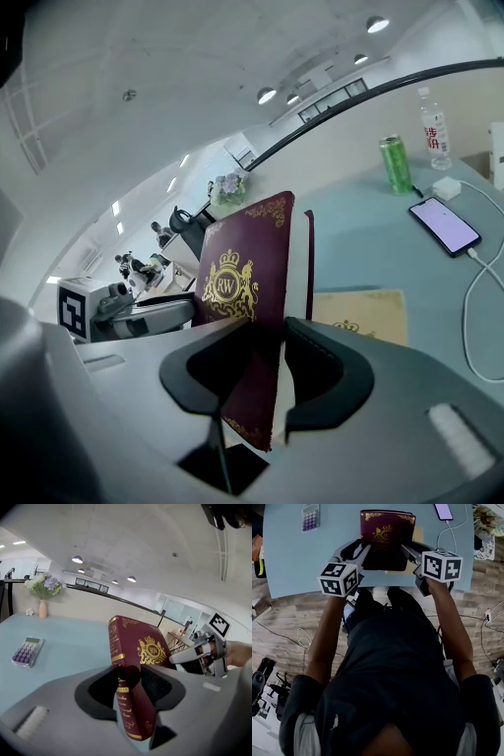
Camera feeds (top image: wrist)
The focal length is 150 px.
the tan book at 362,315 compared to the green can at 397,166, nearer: tan book
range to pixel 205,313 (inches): 5.8
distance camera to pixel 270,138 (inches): 204.1
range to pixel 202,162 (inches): 205.2
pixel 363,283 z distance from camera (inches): 8.5
